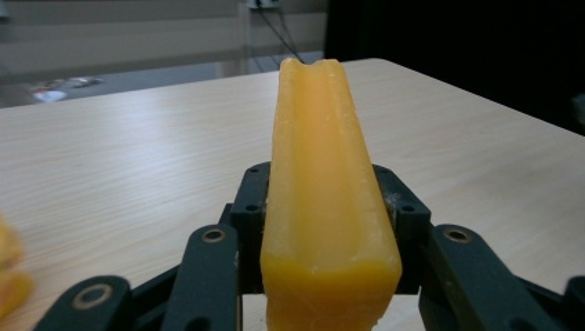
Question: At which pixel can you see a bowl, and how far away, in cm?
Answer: Not in the image

Question: Looking at this photo, what's the depth of the block in cm? No need to be exact.
Answer: 8

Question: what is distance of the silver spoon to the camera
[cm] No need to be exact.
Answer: Not in this picture

